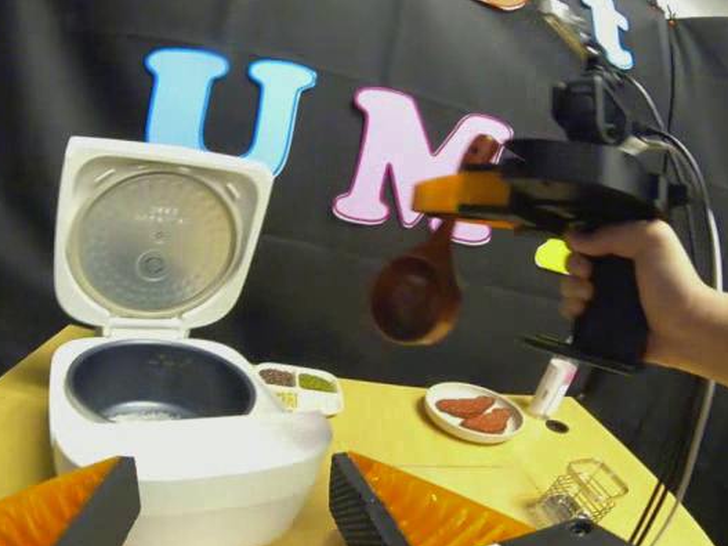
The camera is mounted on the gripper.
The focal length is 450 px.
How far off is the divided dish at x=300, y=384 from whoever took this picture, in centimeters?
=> 77 cm, roughly.
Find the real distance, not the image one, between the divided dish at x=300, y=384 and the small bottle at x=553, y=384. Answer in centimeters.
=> It's about 51 cm.
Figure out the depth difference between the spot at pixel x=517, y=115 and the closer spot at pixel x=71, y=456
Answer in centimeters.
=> The gap is 65 cm.
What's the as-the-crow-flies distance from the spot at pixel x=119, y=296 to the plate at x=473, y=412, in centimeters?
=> Close to 65 cm.
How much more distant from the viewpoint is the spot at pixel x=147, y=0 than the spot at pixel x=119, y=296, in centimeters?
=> Roughly 19 cm.
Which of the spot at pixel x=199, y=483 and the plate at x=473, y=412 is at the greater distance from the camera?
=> I'd go with the plate at x=473, y=412.
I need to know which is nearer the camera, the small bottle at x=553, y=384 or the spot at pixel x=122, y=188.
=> The spot at pixel x=122, y=188 is closer to the camera.
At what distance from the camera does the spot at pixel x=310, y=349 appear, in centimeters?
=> Roughly 91 cm.
